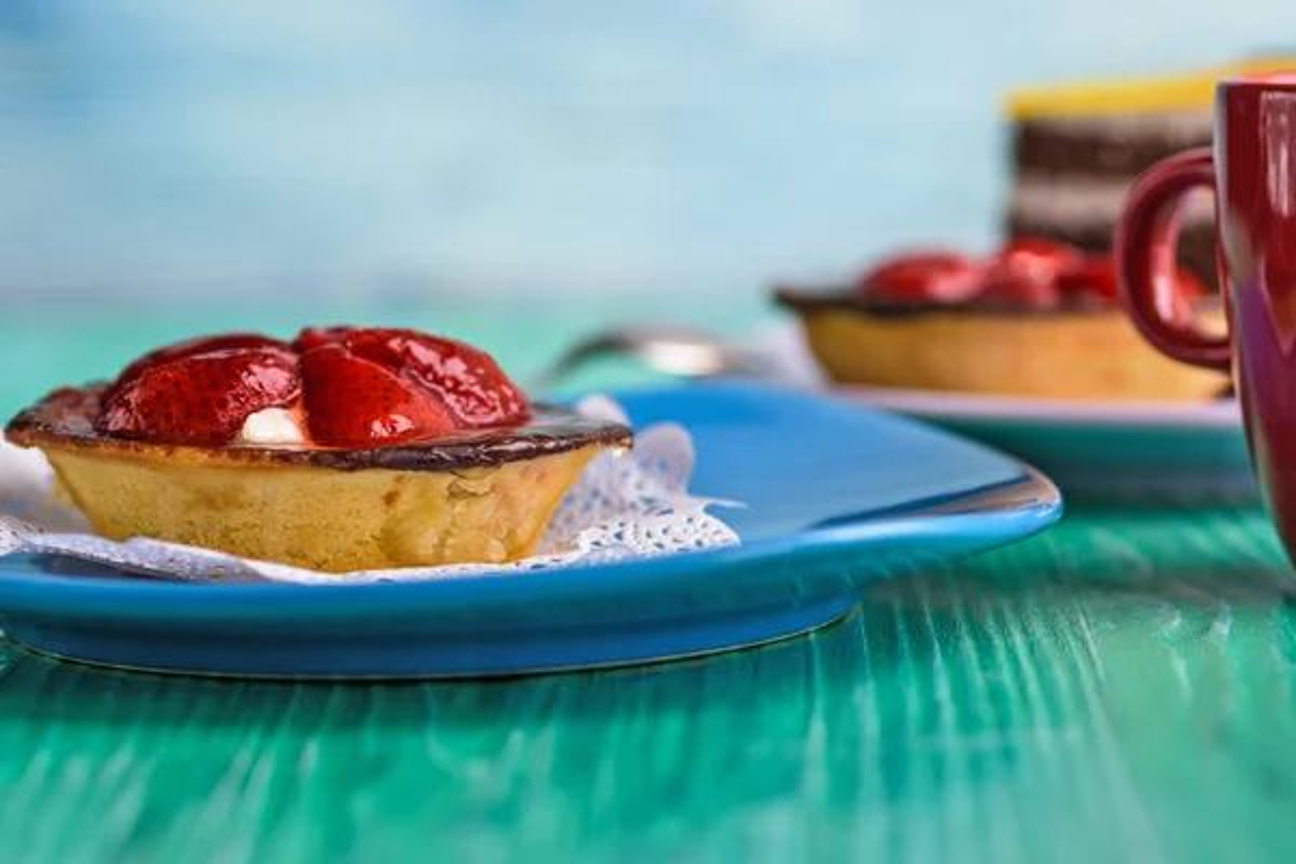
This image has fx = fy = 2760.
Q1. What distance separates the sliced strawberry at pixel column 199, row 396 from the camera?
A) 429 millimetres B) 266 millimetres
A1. A

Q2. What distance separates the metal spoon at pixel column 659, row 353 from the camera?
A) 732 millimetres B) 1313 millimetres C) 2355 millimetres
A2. A

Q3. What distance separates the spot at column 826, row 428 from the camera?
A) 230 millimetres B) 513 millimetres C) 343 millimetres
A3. B

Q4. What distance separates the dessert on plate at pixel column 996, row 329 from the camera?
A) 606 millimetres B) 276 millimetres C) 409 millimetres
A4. A

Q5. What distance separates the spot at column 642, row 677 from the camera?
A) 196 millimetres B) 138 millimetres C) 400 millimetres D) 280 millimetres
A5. C

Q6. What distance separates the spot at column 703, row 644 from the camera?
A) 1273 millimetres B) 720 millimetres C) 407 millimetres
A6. C

